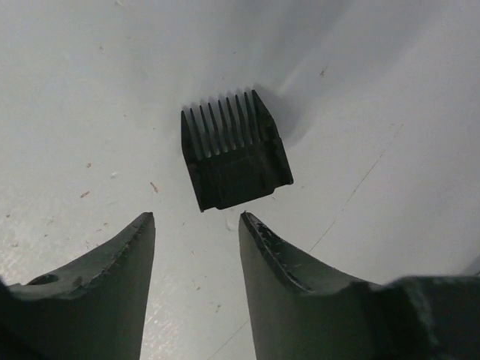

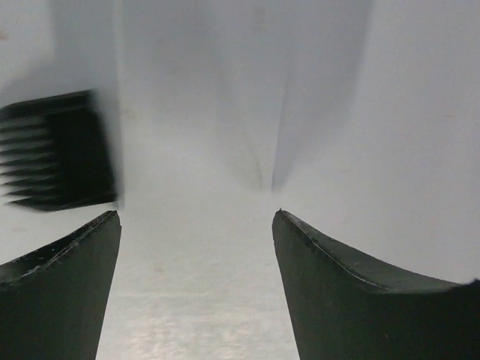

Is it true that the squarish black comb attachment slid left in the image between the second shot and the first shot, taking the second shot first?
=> no
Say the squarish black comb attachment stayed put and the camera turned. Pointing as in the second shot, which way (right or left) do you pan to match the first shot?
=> left
